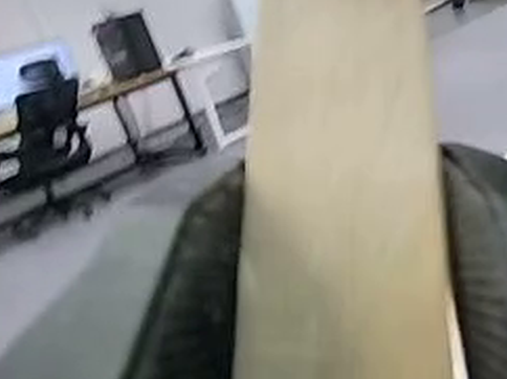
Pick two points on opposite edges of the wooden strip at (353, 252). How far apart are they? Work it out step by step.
Actual size ≈ 2.7 cm
Opposite edges: (244, 252), (445, 252)
Size in the image = 445 - 244 = 201 px
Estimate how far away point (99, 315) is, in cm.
6.1
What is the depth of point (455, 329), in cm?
8.4
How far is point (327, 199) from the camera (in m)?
0.09
